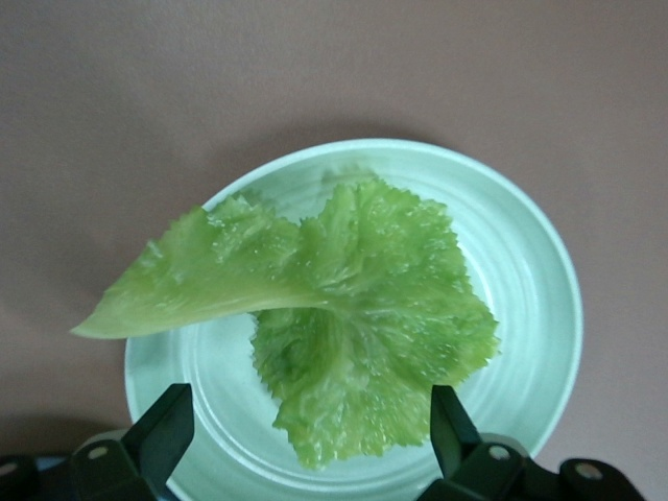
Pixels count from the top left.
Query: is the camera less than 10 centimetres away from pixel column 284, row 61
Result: No.
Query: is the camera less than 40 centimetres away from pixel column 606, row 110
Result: Yes.
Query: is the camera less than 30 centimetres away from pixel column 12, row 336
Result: Yes.
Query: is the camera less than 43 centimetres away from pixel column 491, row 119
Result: Yes.
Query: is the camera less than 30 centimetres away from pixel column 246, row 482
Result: Yes.
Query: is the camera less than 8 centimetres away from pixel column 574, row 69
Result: No.
